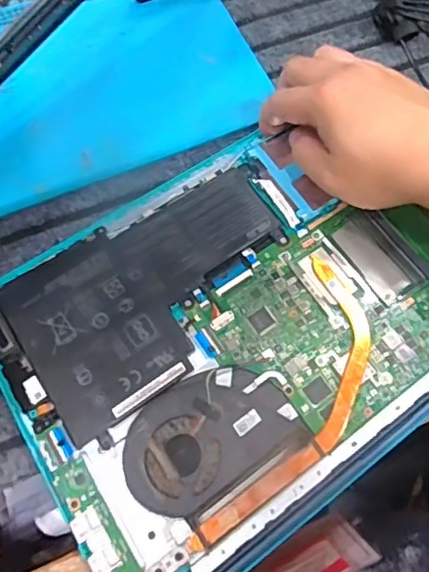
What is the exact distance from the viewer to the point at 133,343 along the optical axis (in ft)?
1.225

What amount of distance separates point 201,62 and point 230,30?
0.149 feet

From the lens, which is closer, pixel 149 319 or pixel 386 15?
pixel 149 319

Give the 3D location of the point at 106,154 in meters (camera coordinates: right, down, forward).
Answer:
(-0.088, -0.107, 0.447)

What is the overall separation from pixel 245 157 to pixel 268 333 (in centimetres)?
13.7

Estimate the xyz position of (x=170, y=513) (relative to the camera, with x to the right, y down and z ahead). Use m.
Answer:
(-0.024, 0.129, 0.343)

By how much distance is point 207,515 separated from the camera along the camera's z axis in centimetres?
34.3

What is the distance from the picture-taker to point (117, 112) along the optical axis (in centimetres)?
46.0

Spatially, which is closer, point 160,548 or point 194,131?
point 160,548

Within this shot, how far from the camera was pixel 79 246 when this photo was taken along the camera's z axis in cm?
40.3

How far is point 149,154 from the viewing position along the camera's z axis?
0.449 m

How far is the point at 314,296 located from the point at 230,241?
7.1cm

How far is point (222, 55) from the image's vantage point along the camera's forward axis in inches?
18.61

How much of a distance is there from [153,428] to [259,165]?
20.0 cm

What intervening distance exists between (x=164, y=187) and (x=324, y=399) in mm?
195

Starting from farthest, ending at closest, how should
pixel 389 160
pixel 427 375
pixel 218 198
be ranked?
pixel 218 198, pixel 427 375, pixel 389 160

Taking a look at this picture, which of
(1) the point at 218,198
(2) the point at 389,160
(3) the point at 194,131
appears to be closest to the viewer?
(2) the point at 389,160

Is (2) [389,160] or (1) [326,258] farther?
(1) [326,258]

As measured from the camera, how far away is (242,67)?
466mm

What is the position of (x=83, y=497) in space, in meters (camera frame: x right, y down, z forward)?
(-0.075, 0.121, 0.349)

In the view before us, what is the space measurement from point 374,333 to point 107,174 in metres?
0.240

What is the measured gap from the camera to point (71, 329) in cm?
38.0

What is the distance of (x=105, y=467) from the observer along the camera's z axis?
356 mm
